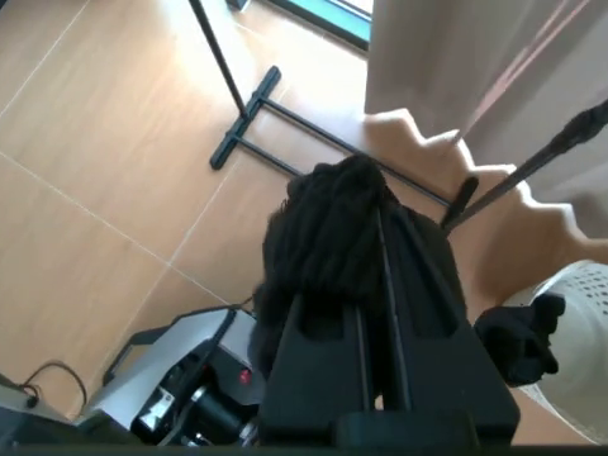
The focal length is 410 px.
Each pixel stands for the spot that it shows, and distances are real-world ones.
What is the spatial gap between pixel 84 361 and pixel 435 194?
48.92 inches

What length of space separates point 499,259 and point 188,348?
959 mm

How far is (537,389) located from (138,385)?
3.223 feet

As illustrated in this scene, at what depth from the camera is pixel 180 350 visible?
1.079m

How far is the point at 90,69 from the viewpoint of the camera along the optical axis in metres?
1.491

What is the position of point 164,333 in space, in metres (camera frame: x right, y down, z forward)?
(-0.363, 0.277, 1.104)

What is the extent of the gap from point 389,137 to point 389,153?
56mm

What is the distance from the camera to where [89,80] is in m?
1.484

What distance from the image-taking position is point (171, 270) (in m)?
1.364

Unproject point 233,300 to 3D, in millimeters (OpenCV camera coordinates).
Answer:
(-218, 231, 1327)

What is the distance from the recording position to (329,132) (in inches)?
54.02

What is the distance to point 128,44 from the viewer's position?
1490 mm

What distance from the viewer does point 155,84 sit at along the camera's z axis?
4.786 ft

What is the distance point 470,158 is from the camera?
130.5cm

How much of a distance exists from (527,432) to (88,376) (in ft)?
4.479

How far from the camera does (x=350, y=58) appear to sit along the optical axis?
1395mm

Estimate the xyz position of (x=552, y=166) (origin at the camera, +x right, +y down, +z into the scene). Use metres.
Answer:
(0.673, -0.166, 1.063)

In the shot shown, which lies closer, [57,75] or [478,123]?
[478,123]

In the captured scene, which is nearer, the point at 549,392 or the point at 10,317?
the point at 549,392

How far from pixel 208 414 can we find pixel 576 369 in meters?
1.064
